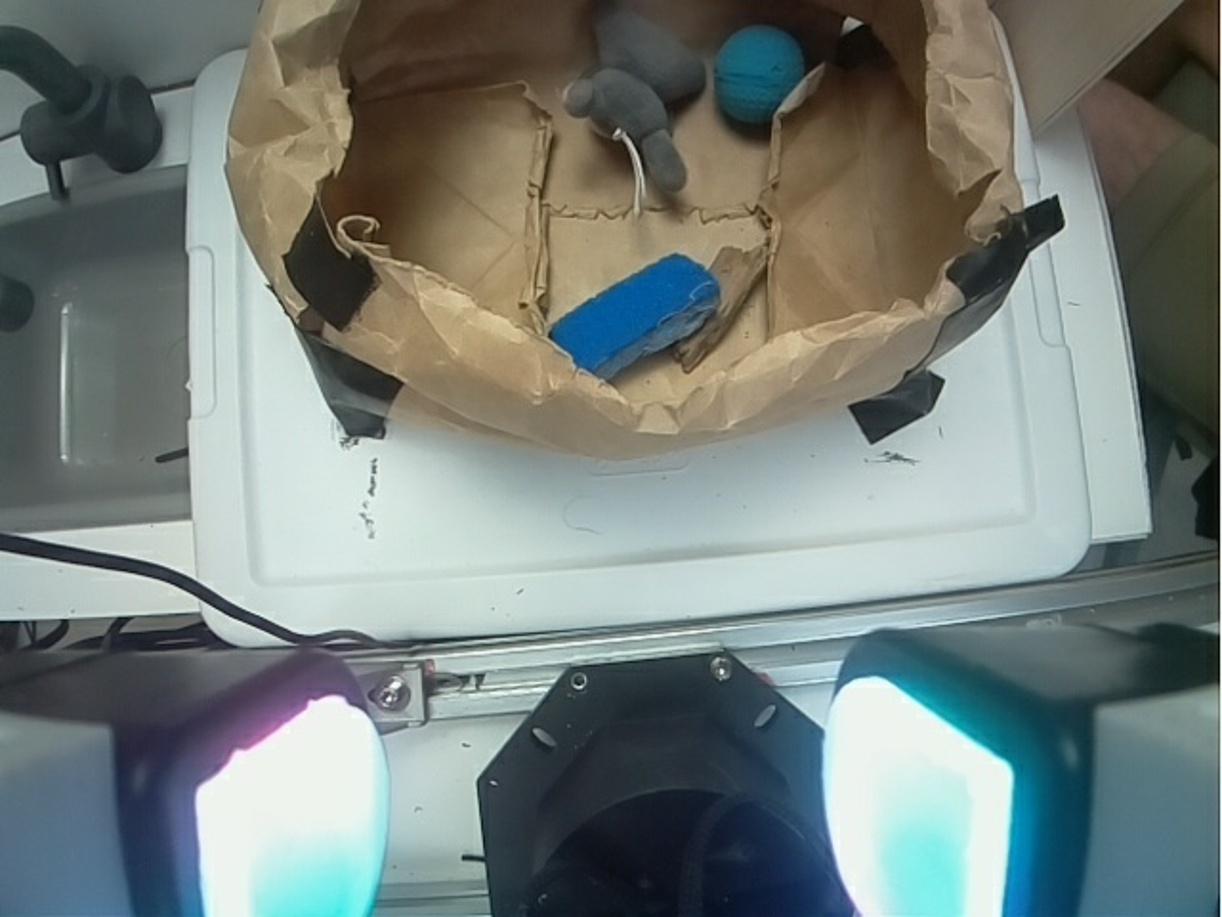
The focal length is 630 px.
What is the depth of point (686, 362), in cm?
28.1
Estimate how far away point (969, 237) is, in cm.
19.2
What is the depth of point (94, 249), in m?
0.304
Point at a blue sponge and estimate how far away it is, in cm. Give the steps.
Location: (652, 310)
Endpoints: (619, 282), (657, 351)
Apparent span = sqrt((657 - 619)^2 + (351 - 282)^2) = 79 px
Actual span: about 3.2 cm
Distance = focal length * actual span / apparent span = 630 * 3.2 / 79 = 25.5 cm
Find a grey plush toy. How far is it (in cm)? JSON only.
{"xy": [652, 71], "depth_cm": 26.8}
